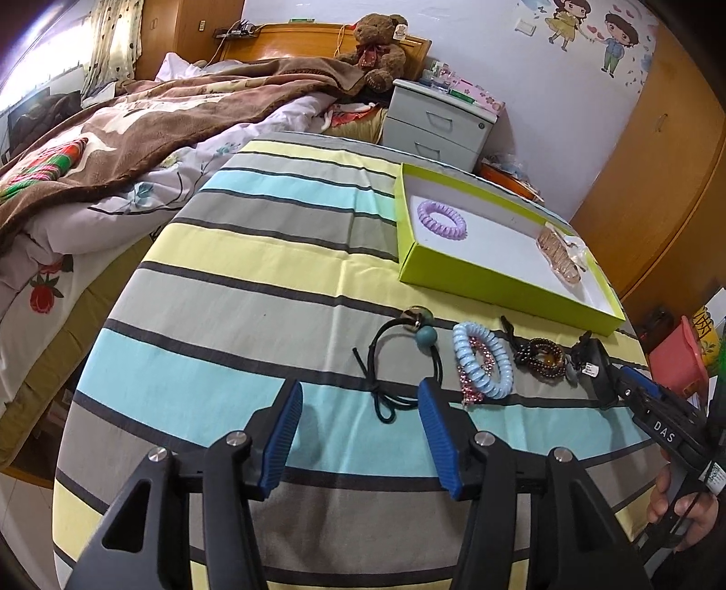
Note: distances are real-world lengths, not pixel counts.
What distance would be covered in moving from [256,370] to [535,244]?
0.346 meters

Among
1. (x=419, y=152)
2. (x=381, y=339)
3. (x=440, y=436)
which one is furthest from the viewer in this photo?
(x=419, y=152)

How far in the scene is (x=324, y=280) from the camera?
18.2 centimetres

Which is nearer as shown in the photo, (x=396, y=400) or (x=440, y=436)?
(x=440, y=436)

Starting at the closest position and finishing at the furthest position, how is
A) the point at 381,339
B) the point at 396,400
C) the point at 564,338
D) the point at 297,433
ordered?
the point at 297,433, the point at 396,400, the point at 381,339, the point at 564,338

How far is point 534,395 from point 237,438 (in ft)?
0.611

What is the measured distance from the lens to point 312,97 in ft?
2.116

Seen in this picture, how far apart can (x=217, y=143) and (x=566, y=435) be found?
2.109 ft

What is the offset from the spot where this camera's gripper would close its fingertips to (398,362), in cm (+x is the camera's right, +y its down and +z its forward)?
(2.3, -0.6, 2.7)

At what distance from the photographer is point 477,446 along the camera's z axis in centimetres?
7.3

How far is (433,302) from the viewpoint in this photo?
193 mm

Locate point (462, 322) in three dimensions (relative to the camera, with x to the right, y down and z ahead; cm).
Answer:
(7.3, 0.7, 18.9)

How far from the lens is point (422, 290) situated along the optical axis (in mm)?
197

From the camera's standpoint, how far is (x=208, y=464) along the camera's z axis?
0.206 ft

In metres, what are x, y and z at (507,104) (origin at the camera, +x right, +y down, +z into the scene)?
(0.733, -1.030, 0.945)

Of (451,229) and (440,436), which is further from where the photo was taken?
(451,229)

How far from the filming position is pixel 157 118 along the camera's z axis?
16.27 inches

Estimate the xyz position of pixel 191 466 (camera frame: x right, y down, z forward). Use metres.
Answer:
(-0.052, 0.048, 0.066)

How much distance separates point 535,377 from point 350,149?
0.348 m

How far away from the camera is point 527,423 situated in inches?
5.87

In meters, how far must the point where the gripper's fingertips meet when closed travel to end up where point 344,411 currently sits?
0.017

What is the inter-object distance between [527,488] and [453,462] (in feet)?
0.088

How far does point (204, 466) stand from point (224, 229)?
18.0cm

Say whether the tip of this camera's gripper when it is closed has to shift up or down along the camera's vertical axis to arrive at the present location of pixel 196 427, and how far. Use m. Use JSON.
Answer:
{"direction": "down", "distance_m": 0.021}

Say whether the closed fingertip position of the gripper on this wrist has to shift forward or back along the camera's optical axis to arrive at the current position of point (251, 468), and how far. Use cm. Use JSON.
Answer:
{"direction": "back", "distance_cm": 6.4}

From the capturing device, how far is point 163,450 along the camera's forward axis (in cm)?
6.5

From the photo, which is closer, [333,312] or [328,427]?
[328,427]
